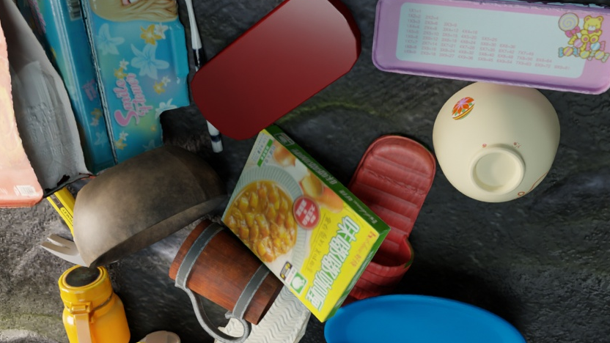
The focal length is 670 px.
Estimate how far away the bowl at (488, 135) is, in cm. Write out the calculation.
Edges: (432, 142), (559, 142)
Physical size ≈ 11.8 cm
Size in pixels = 559 - 432 = 127 px
Depth = focal length · physical size / size in pixels = 670 · 11.8 / 127 = 62.3 cm
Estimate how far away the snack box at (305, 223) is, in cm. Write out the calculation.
Edges: (242, 168), (360, 275)
Physical size ≈ 16.4 cm
Size in pixels = √((360 - 242)² + (275 - 168)²) = 159 px
Depth = focal length · physical size / size in pixels = 670 · 16.4 / 159 = 69.1 cm
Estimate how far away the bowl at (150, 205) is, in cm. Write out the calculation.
Edges: (74, 241), (215, 171)
Physical size ≈ 16.3 cm
Size in pixels = √((215 - 74)² + (241 - 171)²) = 157 px
Depth = focal length · physical size / size in pixels = 670 · 16.3 / 157 = 69.6 cm
